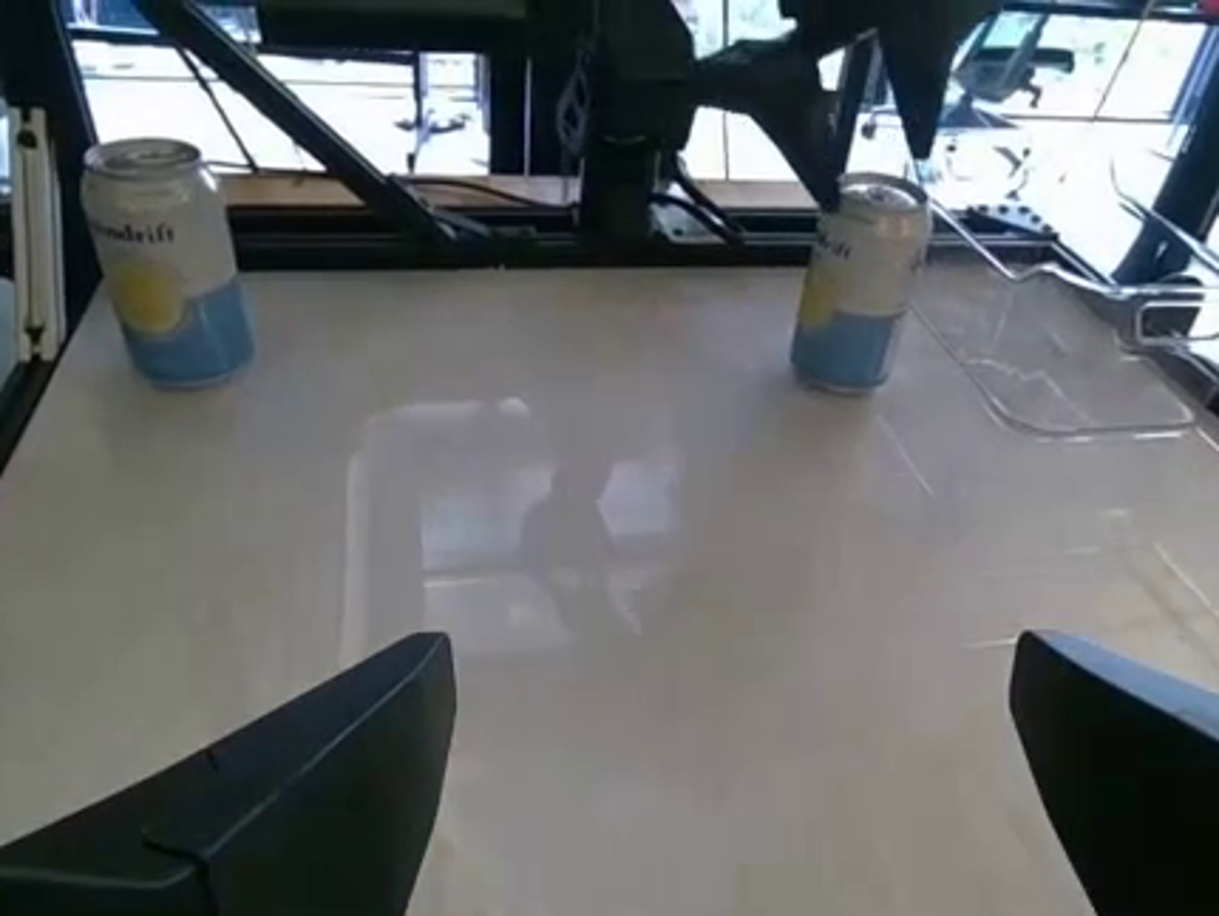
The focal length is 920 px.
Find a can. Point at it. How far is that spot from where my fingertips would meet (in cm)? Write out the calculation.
Where the fingertips would meet: at (747, 668), depth ≈ 10.9 cm
Can: at (151, 199), depth ≈ 46.1 cm
Ahead = object depth − fingertip depth = 46.1 − 10.9 = 35.2 cm
Right of the fingertips ≈ -26.7 cm
Down from the fingertips ≈ -17.6 cm
Total distance = √(ahead² + right² + down²) = √(35.2² + (-26.7)² + (-17.6)²) = 47.6 cm
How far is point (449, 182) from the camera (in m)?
0.73
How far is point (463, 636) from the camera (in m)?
0.41
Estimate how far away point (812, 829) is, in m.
0.35
